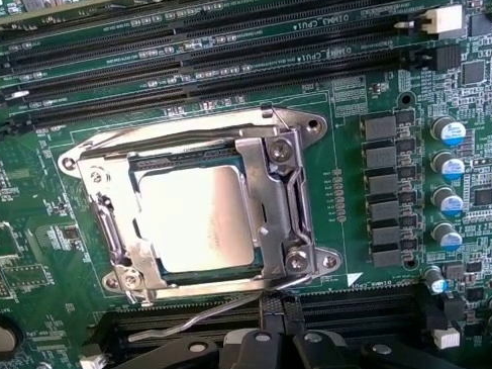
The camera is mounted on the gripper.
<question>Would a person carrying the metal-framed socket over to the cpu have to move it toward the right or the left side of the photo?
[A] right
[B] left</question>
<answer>B</answer>
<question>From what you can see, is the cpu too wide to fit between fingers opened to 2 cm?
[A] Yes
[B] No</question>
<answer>A</answer>
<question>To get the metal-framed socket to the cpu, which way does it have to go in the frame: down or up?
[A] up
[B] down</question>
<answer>B</answer>
